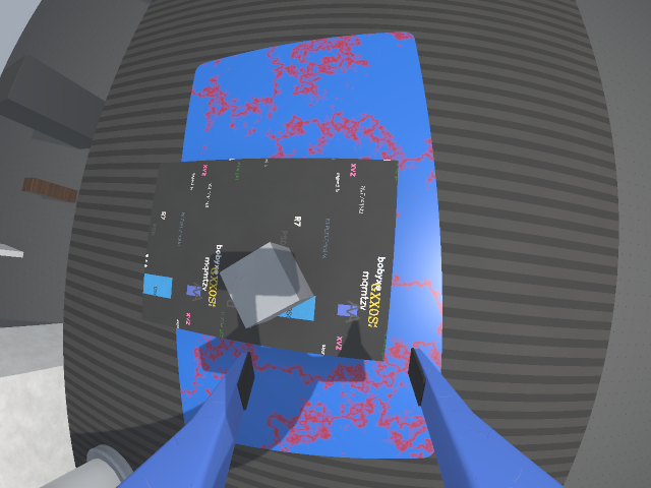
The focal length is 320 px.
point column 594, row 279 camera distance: 231 millimeters
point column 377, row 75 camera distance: 290 millimeters
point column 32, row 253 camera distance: 1501 millimeters
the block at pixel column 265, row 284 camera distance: 207 millimeters
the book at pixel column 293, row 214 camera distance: 254 millimeters
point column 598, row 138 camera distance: 240 millimeters
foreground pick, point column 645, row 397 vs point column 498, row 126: Point column 498, row 126
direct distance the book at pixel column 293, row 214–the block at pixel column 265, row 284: 69 millimeters
